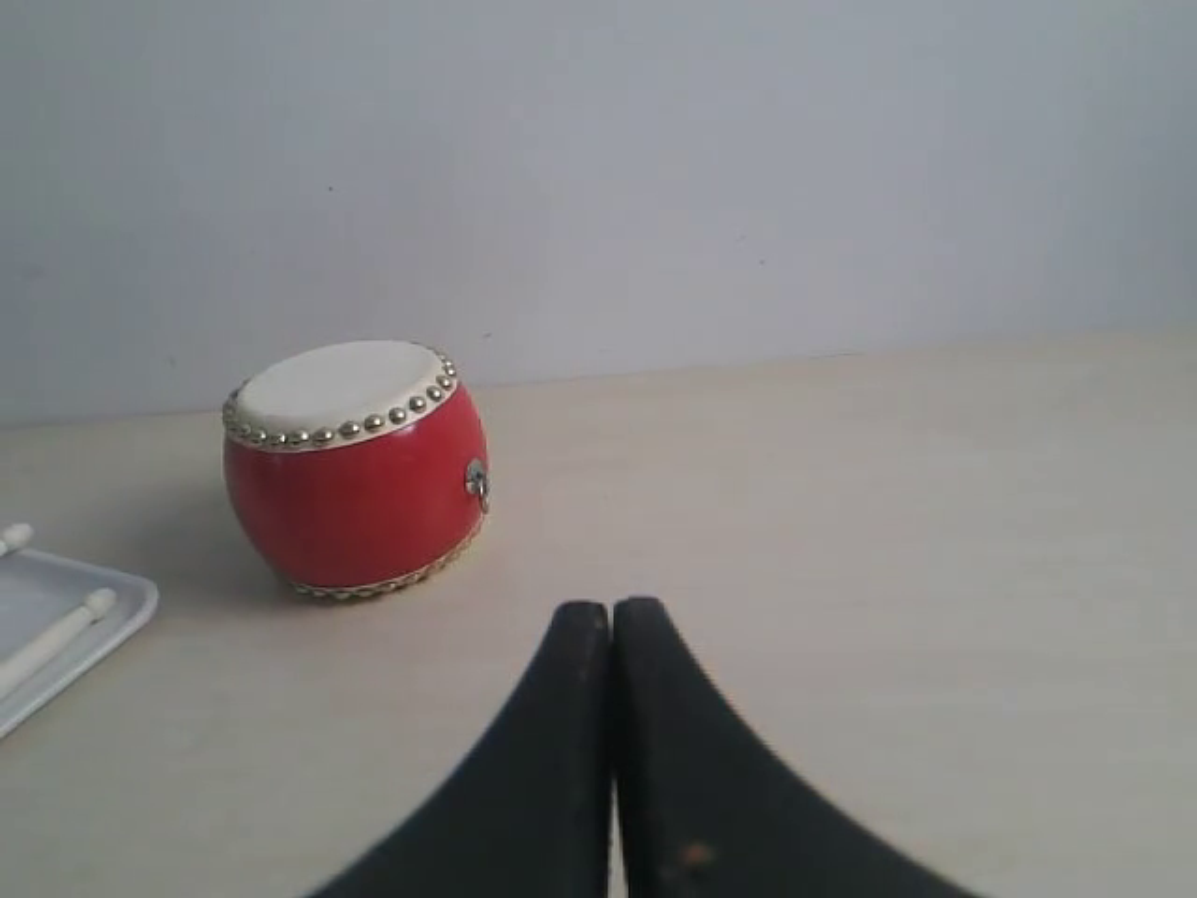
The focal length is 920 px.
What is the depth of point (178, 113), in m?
0.649
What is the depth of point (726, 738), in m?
0.083
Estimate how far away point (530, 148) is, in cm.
65.0
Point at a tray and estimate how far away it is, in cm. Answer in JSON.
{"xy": [137, 607], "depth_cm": 50.2}
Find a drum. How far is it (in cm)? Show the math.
Location: (358, 470)
Endpoints: (232, 503), (483, 435)
Size in the image = sqrt((483 - 232)^2 + (503 - 435)^2) = 260 px
Actual size ≈ 13.4 cm
Distance from the camera = focal length * actual size / size in the image = 920 * 13.4 / 260 = 47.4 cm
